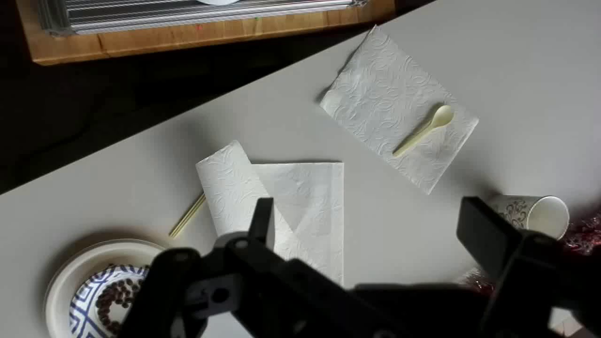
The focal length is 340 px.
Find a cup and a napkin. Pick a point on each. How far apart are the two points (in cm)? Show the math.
Cup: pixel (535, 213), depth ~ 63.4 cm
Napkin: pixel (391, 101), depth ~ 62.9 cm
Difference across the image ~ 33.5 cm
Depth difference = 63.4 - 62.9 = 0.5 cm
Total distance = sqrt(difference across the image**2 + depth difference**2) = sqrt(33.5**2 + 0.5**2) = 33.5 cm
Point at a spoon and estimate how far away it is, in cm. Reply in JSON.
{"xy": [425, 131], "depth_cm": 64.5}
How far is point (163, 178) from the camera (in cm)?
55.8
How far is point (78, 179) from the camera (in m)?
0.533
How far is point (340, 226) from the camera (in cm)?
62.8
